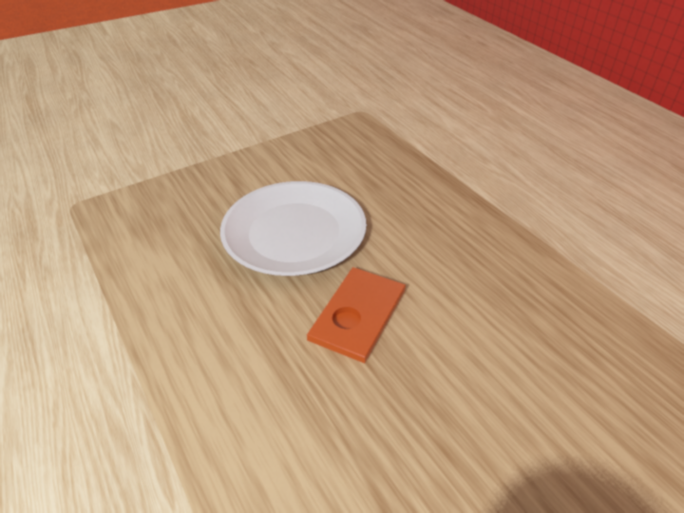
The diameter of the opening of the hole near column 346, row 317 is 0.9in.
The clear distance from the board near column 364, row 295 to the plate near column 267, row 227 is 0.4in.
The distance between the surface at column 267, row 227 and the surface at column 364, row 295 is 5.1in.
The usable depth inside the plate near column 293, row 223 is 0.4in.
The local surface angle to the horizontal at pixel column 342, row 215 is 20°.
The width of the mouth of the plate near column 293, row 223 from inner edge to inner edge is 5.1in.
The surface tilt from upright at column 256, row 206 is 69°.
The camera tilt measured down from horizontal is 43°.
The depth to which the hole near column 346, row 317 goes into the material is 0.3in.
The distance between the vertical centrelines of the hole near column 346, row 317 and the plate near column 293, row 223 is 4.8in.
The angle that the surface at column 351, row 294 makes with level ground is 0°.
